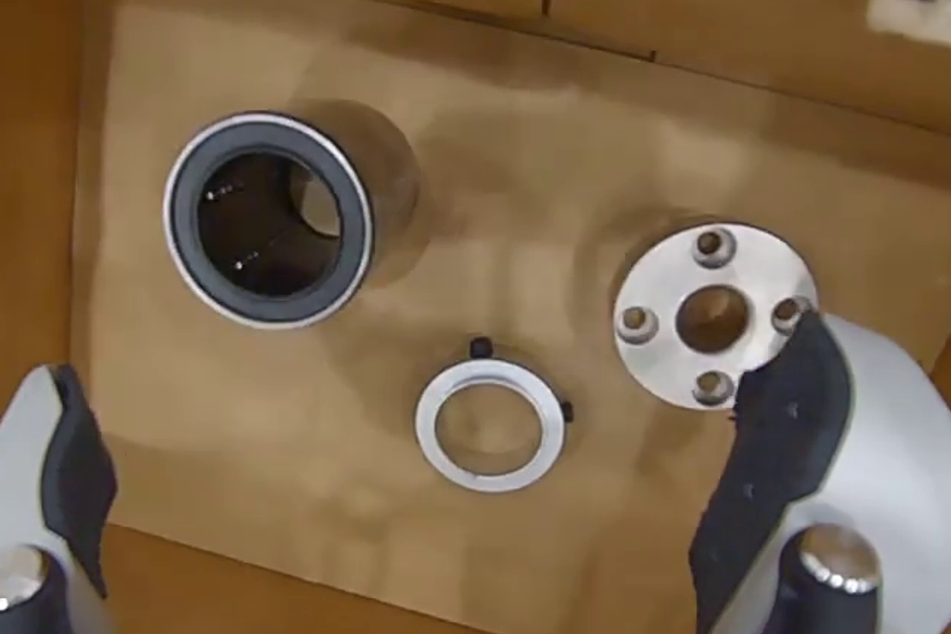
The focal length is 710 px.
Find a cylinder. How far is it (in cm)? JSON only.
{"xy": [283, 215], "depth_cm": 21.2}
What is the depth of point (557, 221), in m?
0.22
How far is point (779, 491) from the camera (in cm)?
8.1
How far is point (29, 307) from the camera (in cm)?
23.3
